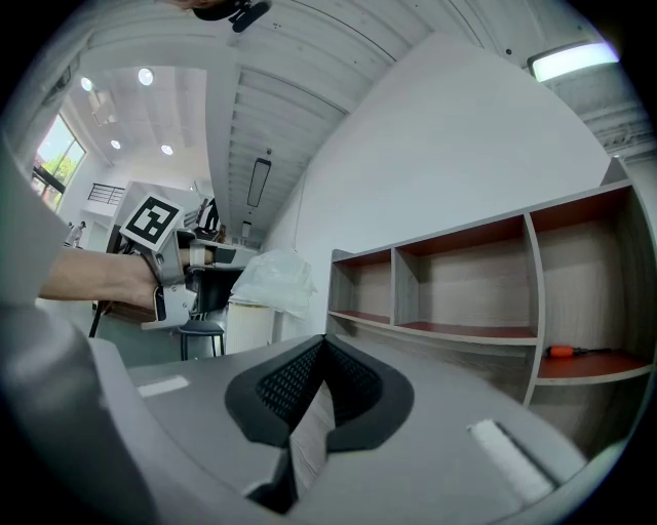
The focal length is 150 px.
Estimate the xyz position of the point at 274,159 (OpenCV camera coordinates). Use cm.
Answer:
(-61.5, -115.6, 148.9)

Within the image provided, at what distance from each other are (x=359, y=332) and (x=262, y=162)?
160.3cm

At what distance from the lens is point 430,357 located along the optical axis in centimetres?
30.2

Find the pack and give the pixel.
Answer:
(272, 278)

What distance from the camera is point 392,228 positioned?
0.499 m

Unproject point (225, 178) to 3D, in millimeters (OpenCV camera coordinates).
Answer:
(-1403, -1130, 1703)

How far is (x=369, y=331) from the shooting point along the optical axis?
484 mm

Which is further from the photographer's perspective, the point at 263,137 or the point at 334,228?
the point at 263,137

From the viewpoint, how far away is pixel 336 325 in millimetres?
537

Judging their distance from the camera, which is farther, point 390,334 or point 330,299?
point 330,299

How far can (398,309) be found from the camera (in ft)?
1.038

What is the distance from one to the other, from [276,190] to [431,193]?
6.834 ft

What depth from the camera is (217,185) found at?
1712mm

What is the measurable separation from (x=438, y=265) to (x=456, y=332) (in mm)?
180

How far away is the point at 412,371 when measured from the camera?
1.079ft

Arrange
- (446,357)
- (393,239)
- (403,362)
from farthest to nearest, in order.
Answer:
(393,239) > (403,362) > (446,357)

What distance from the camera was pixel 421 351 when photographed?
32.6 centimetres

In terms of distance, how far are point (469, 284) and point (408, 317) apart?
0.522 ft
